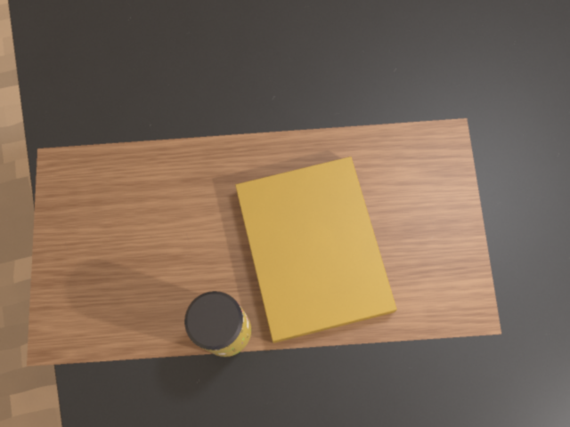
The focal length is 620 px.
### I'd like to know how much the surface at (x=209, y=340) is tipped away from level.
approximately 0 deg

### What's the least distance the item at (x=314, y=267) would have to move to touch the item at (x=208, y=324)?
approximately 0.023 m

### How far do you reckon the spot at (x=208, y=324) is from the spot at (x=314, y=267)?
approximately 0.173 m

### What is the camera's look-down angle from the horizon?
approximately 74 deg

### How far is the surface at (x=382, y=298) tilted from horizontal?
approximately 0 deg

